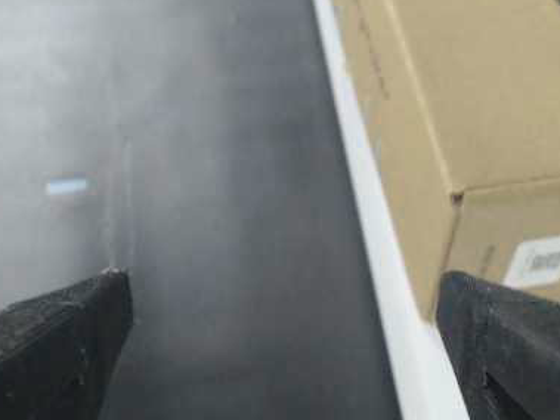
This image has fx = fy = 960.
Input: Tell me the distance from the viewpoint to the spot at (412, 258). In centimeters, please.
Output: 33.5 centimeters
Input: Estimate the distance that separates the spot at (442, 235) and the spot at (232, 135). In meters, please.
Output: 0.185 meters
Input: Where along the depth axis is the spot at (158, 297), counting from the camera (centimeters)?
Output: 40.9 centimeters
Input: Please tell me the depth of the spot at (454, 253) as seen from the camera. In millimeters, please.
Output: 295 millimeters
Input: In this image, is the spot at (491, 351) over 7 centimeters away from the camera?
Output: Yep
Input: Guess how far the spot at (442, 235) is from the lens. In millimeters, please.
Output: 293 millimeters
